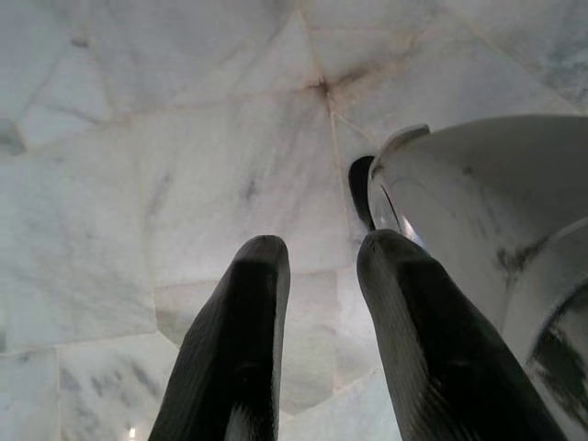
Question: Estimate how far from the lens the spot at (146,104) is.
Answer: 67.4cm

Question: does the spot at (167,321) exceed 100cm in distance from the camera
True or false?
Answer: False

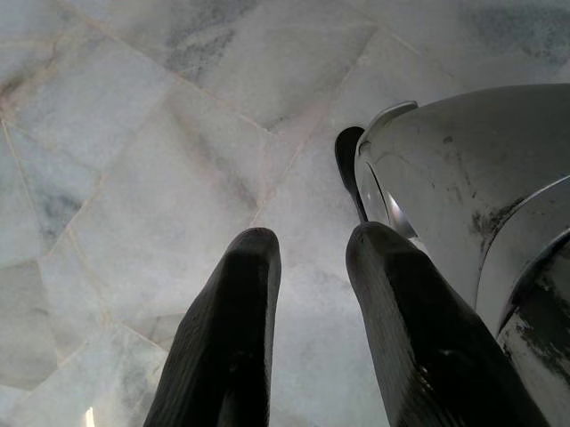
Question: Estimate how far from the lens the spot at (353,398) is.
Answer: 67.8cm

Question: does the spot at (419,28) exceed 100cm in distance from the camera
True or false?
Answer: False

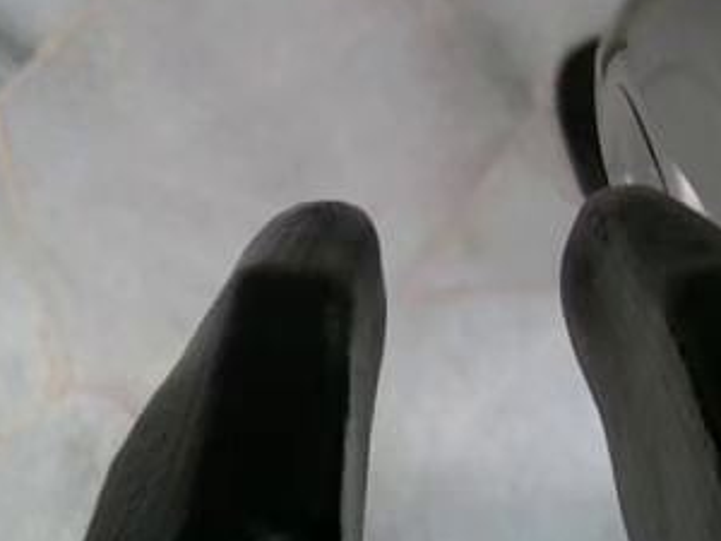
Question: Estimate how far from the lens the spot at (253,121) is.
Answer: 65.7cm

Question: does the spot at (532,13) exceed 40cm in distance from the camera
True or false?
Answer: True

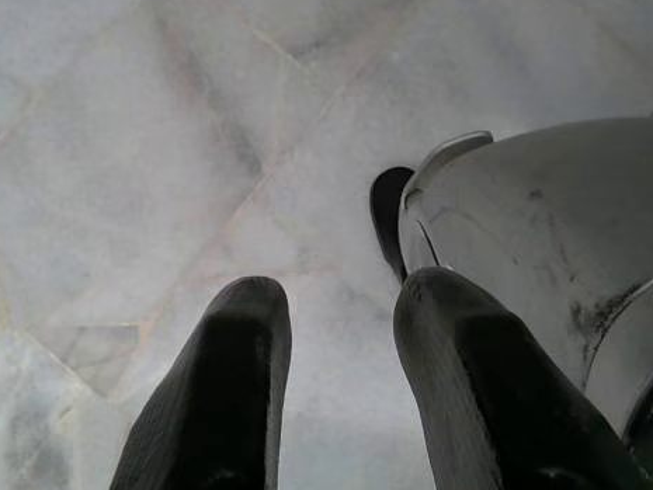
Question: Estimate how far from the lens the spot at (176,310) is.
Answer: 67.5cm

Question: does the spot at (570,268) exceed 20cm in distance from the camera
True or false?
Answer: False

